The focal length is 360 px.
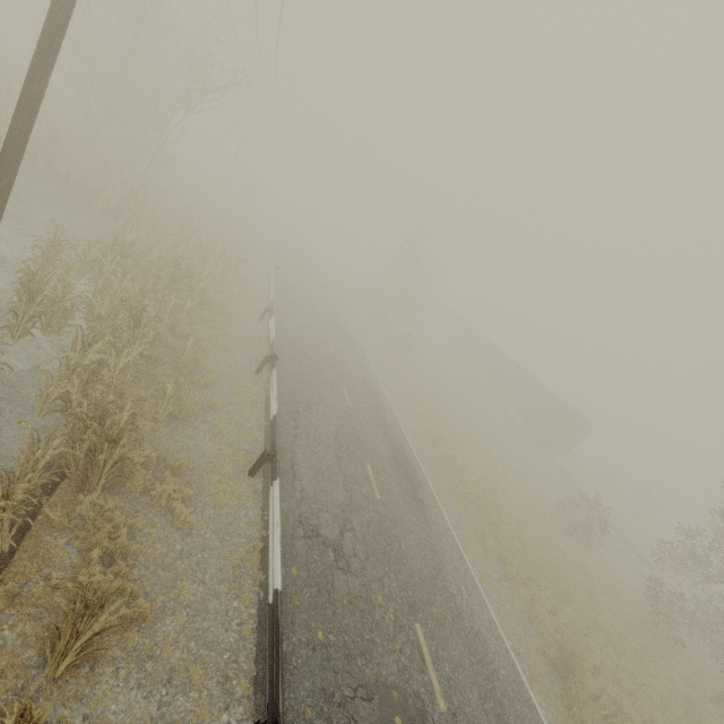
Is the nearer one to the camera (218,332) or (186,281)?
(186,281)

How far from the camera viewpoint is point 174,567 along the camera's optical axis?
6.21 metres

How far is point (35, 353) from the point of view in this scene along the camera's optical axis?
8.27 meters

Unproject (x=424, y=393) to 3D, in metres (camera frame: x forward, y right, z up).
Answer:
(26.67, 4.63, -2.29)

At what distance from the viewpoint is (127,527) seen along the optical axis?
623 centimetres

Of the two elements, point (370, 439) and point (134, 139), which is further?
point (134, 139)

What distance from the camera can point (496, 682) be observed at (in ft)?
27.6

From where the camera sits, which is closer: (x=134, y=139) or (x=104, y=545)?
(x=104, y=545)

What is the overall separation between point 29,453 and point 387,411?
46.5 ft

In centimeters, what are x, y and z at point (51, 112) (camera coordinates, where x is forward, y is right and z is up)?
(2197, -1885, 1514)

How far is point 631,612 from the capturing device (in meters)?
17.8

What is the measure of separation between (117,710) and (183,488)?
3344mm

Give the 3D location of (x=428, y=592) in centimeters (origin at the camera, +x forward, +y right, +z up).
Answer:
(933, 171, -593)

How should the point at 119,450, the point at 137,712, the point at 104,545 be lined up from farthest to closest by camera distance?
the point at 119,450
the point at 104,545
the point at 137,712

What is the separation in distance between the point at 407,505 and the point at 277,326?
10.5 meters

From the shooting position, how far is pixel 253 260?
2534 cm

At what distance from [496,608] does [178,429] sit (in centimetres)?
1069

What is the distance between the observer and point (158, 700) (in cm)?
477

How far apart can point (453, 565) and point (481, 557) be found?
258cm

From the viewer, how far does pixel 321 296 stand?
2938cm

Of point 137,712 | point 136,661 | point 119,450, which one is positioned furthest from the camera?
point 119,450
